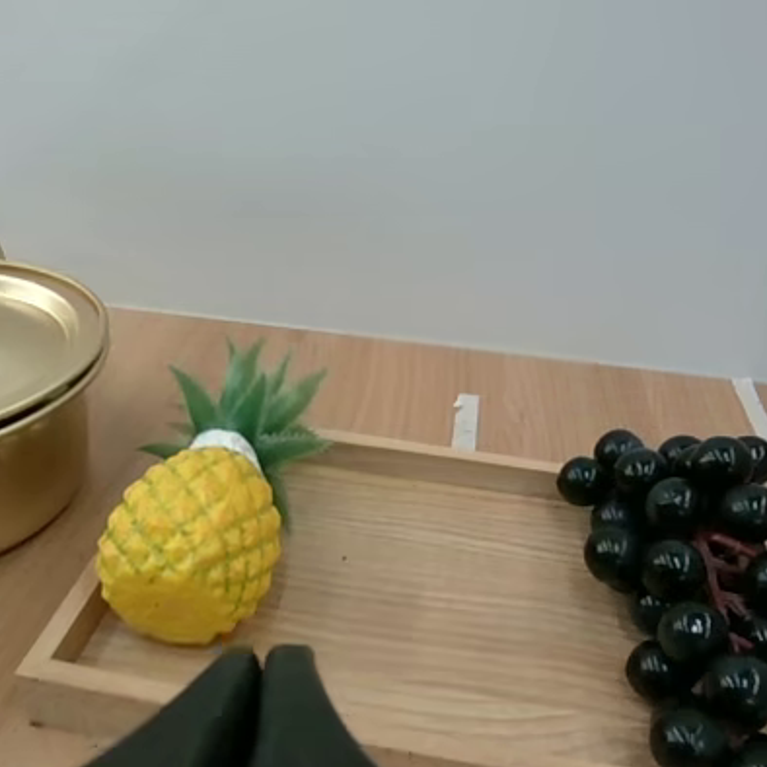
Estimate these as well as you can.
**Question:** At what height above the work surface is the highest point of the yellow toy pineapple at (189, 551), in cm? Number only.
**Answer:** 6.8

